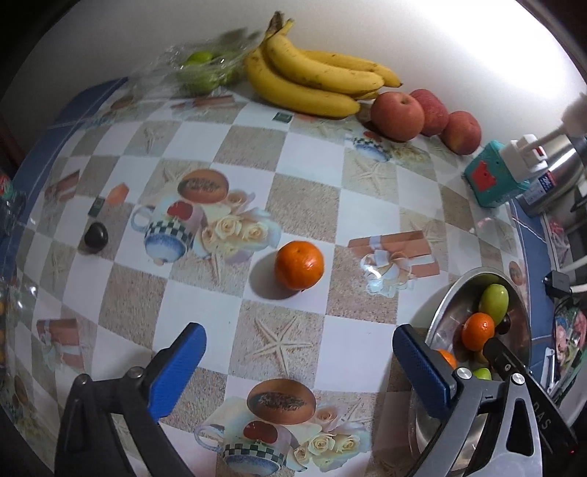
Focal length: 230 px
Determine whether the orange at pixel (300,260) is narrower than 2 inches.
Yes.
need distance the orange at pixel (300,260) to the steel bowl at pixel (459,303)
Give it in inches. Roughly is fine.
About 7 inches.
How far into the scene is the steel bowl, counting from the camera (inches)? Roughly is fine.
About 8 inches.
